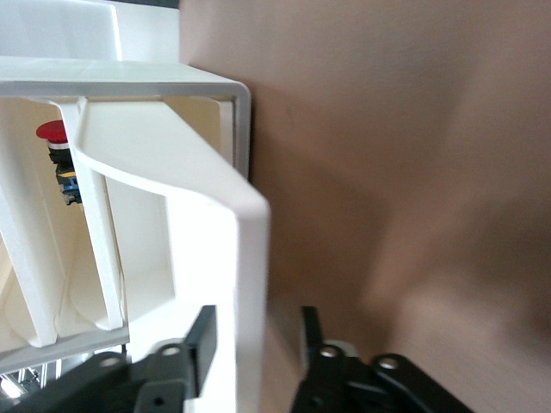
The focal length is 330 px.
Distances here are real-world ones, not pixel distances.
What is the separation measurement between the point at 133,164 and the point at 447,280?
14.9cm

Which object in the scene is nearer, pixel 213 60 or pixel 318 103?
pixel 318 103

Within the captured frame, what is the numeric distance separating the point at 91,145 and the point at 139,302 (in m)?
0.276

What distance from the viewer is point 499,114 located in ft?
0.366

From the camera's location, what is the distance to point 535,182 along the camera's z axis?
104mm

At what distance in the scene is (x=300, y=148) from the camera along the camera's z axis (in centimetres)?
24.7

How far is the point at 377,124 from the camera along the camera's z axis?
0.548 feet

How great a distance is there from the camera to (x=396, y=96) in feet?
0.504

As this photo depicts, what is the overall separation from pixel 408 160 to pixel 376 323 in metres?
0.092

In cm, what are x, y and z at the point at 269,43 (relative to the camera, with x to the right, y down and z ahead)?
(-0.7, -13.8, 27.4)

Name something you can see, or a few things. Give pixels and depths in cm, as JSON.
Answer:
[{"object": "red-capped button", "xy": [52, 134], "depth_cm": 29.2}]

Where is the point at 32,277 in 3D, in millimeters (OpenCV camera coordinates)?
(-235, 64, 315)

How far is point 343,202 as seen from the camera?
0.203m

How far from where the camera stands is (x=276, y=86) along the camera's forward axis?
0.891 feet

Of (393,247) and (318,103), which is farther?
(318,103)

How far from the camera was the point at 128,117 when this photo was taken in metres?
0.240

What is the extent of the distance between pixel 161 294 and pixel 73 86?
0.259 meters
